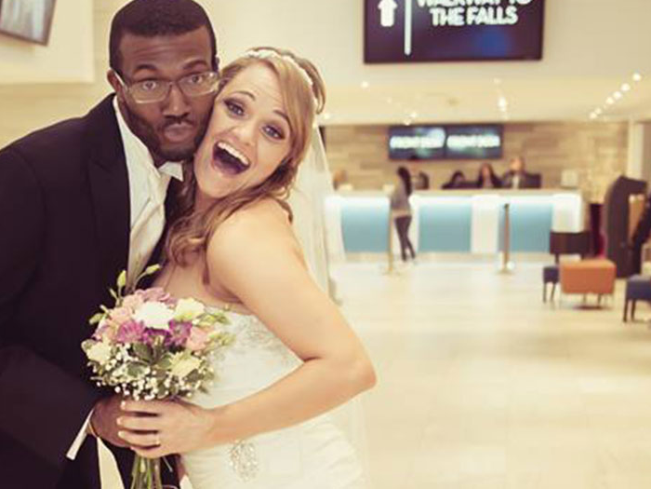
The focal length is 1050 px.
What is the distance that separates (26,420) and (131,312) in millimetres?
270

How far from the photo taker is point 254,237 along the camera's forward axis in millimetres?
2082

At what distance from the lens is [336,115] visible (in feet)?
66.7

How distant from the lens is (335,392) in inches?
79.8

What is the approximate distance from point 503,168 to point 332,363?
23276mm

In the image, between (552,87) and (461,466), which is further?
(552,87)

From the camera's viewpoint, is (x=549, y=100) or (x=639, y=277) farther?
(x=549, y=100)

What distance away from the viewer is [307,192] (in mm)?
2909

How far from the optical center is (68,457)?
1929 millimetres

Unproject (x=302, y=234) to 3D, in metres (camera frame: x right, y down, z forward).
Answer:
(-0.06, -0.03, 2.94)

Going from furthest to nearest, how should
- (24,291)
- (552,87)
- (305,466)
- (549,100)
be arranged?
(549,100) > (552,87) > (305,466) > (24,291)

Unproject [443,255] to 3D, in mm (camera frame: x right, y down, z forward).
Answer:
(2405, 228, 21622)

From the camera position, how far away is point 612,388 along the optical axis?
8.75m

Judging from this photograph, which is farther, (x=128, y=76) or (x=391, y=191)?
(x=391, y=191)

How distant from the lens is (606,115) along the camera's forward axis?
21385 mm

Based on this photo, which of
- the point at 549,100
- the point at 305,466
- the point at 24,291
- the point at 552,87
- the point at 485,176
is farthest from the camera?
the point at 485,176

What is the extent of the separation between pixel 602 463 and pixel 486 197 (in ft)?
48.7

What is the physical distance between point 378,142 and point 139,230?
75.9 ft

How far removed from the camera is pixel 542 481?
6.03 meters

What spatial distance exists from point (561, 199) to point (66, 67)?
13.1 meters

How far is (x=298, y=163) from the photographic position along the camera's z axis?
90.3 inches

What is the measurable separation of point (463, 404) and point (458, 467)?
1809 millimetres

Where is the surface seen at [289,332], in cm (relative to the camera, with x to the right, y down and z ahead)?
(-7, 17, 202)
